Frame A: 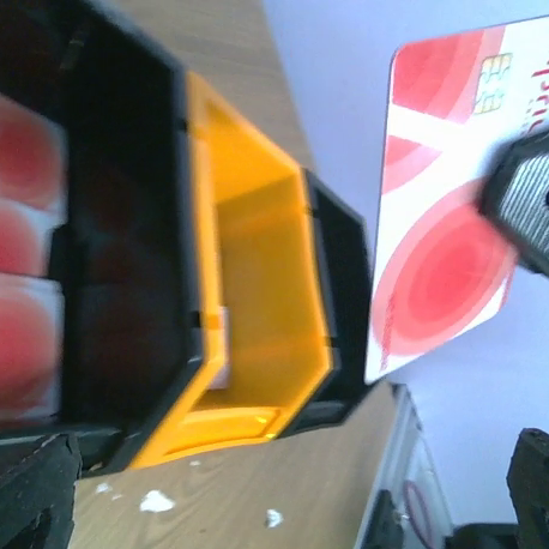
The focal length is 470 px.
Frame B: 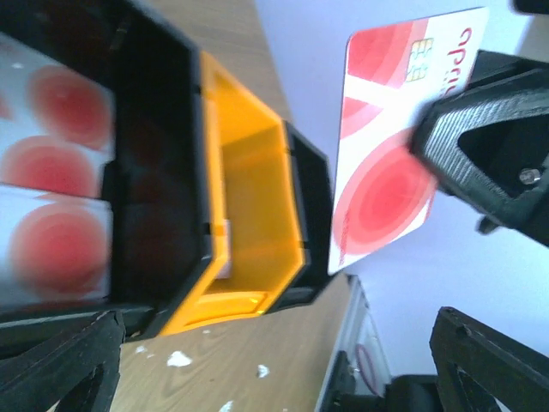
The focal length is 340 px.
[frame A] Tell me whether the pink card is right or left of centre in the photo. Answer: right
